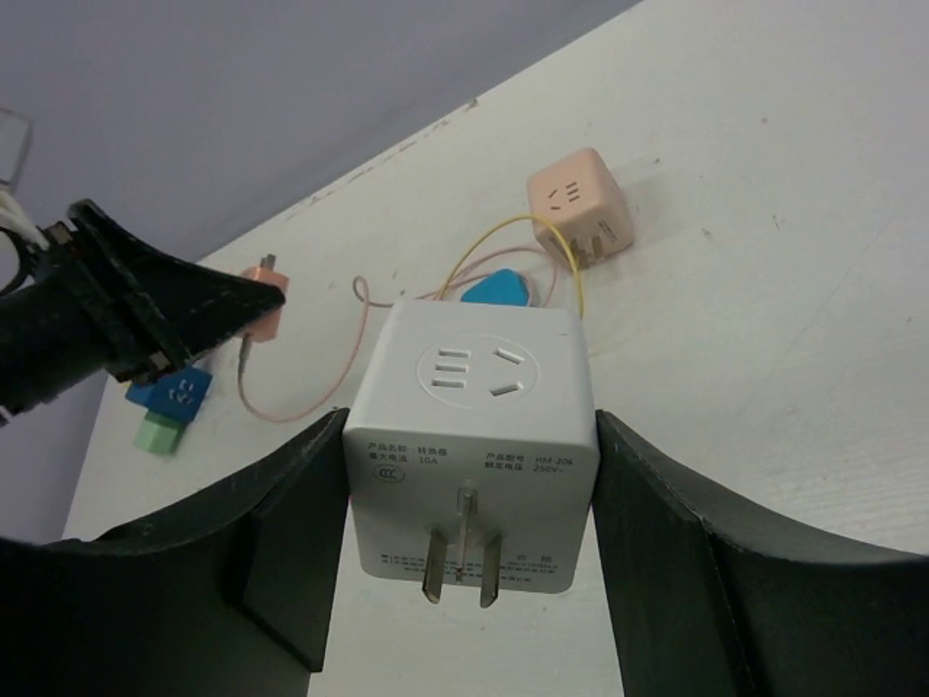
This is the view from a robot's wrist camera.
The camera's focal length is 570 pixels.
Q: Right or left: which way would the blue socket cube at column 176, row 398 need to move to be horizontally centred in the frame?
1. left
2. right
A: 2
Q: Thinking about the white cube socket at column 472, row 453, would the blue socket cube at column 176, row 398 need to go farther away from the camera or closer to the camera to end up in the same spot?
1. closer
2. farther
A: 1
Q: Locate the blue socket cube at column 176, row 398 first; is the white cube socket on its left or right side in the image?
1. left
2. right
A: 2
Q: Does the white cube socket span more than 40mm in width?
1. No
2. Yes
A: 2
